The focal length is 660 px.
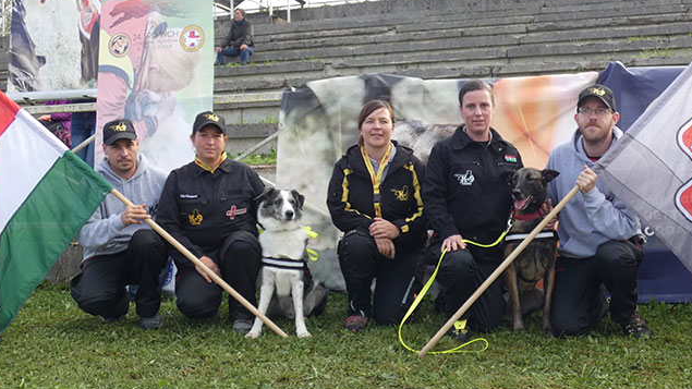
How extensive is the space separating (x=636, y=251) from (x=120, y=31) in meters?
5.61

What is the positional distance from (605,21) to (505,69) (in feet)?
12.9

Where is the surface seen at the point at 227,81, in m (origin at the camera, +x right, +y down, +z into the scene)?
(-2.24, -2.15, 12.59)

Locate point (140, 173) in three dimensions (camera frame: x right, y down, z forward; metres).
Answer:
(-1.59, -0.16, 5.21)

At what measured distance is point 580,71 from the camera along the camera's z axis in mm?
9313

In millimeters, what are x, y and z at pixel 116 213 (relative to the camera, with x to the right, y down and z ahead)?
(-1767, 141, 5195)

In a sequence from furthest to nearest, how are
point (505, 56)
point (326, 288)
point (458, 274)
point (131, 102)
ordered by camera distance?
point (505, 56) → point (131, 102) → point (326, 288) → point (458, 274)

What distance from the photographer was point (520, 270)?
4.63 meters

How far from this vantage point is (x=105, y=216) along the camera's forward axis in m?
5.17

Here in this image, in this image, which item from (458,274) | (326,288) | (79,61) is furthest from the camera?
(79,61)

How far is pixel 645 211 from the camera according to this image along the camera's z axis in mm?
3932

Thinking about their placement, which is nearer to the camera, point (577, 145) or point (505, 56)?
point (577, 145)

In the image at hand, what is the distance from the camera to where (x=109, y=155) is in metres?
5.14

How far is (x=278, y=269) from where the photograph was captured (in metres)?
4.74

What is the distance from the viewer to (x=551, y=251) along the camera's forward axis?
179 inches

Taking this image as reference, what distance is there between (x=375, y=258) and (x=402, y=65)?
7.85m

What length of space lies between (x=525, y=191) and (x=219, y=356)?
2229 millimetres

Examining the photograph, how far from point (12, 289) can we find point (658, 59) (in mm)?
8628

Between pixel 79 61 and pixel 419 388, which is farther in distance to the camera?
pixel 79 61

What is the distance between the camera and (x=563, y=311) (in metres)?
4.36

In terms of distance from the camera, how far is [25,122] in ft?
15.5

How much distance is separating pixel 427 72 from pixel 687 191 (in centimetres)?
717

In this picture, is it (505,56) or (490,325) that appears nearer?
(490,325)
